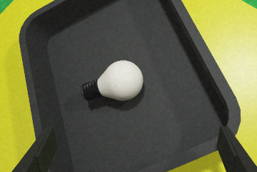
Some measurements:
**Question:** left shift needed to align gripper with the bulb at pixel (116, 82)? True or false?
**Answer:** True.

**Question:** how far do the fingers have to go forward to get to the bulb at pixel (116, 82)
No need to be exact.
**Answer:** 6 centimetres.

